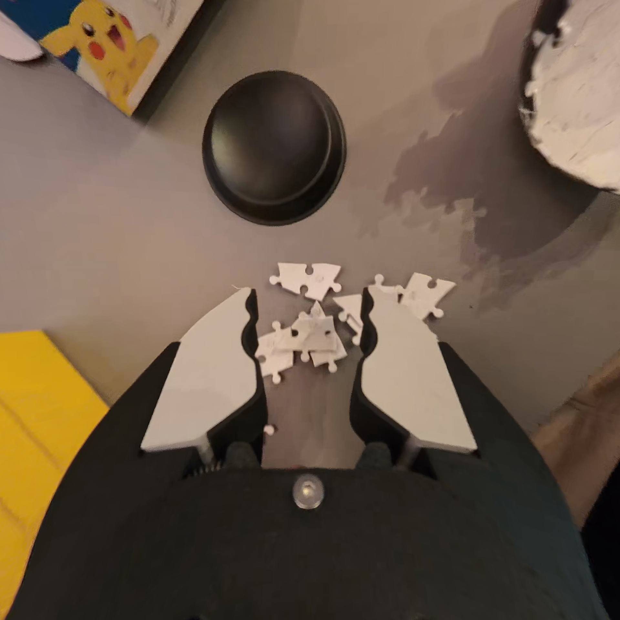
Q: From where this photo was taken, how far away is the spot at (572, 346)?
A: 16.6 cm
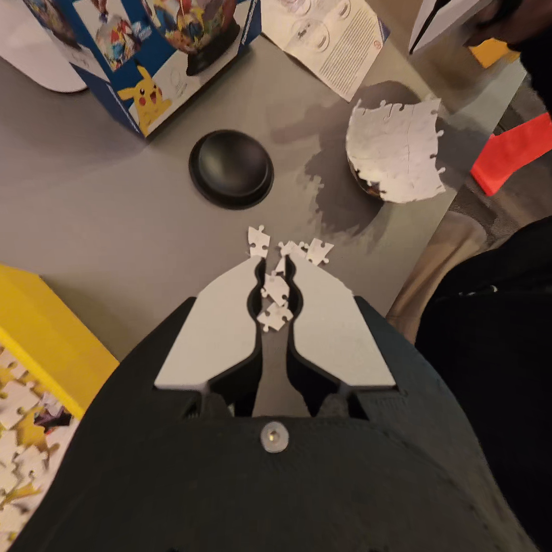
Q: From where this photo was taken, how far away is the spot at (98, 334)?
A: 20.9 cm
